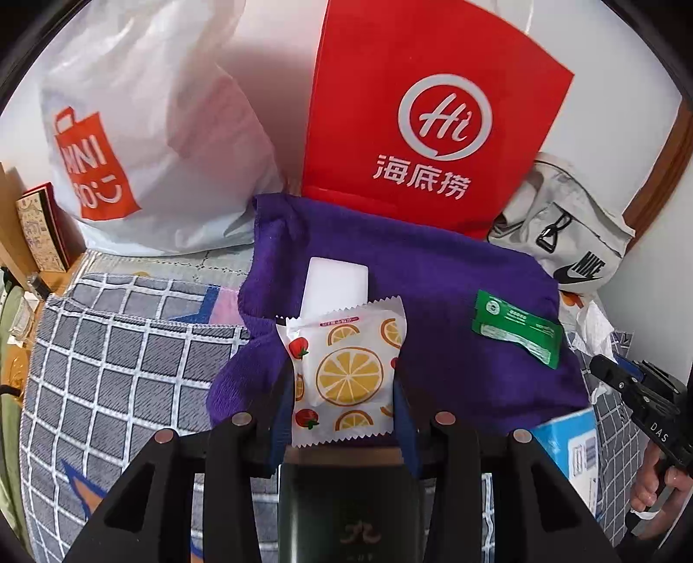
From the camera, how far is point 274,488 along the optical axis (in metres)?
0.147

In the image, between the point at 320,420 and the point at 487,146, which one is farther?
the point at 487,146

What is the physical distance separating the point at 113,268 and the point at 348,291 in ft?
0.800

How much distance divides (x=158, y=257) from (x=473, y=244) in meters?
0.342

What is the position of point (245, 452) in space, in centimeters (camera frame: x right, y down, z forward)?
(-2.9, 4.5, 6.6)

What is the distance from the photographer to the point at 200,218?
0.191m

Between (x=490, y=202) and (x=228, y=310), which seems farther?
(x=490, y=202)

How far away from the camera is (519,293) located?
27.9 cm

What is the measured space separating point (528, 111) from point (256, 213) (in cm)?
27.1

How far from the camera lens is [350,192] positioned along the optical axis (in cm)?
25.0

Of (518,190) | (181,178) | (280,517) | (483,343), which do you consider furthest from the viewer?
(518,190)

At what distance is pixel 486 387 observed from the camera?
0.215 metres

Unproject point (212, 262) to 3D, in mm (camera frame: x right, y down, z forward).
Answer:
(-124, -37, 233)

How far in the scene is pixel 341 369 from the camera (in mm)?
112

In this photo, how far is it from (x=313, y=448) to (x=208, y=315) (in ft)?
0.476

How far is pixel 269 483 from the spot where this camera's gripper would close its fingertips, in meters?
0.105

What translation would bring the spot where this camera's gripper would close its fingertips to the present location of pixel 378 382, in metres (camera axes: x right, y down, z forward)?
(0.016, 0.000, -0.021)

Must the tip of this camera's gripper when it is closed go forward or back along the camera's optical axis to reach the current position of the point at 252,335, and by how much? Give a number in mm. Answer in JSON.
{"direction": "forward", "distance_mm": 35}

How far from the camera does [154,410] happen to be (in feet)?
0.504

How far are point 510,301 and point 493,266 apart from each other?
0.048 m

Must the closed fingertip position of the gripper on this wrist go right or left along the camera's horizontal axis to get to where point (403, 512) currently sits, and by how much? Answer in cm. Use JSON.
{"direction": "right", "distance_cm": 3.2}

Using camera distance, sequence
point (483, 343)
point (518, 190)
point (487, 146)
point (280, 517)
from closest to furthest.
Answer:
point (280, 517), point (487, 146), point (483, 343), point (518, 190)

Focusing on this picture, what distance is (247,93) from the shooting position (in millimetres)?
227

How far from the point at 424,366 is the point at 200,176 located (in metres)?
0.232

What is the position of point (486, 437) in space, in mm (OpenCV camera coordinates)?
(47, 44, 69)

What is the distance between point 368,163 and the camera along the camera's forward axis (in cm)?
21.9

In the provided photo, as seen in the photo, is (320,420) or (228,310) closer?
(320,420)
